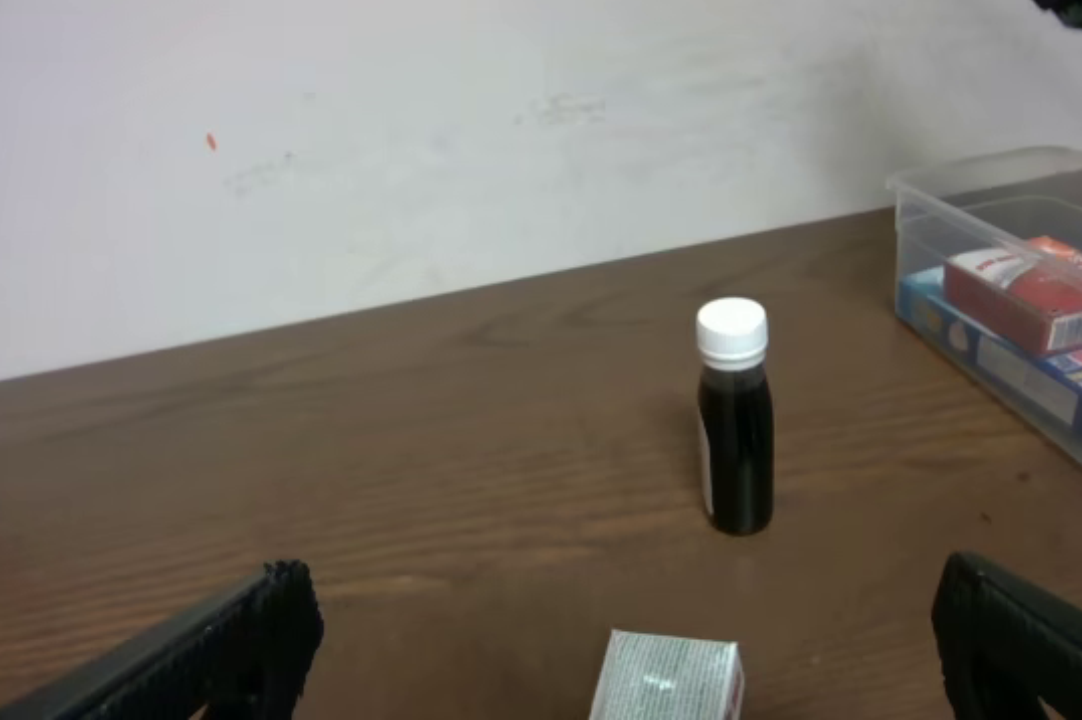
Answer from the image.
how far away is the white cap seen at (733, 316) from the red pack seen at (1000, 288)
Straight line: 18.5 centimetres.

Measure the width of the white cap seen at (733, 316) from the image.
3.0 centimetres, roughly.

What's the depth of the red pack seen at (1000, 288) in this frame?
It's roughly 36.0 centimetres from the lens.

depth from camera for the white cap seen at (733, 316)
It's roughly 27.8 centimetres from the lens.

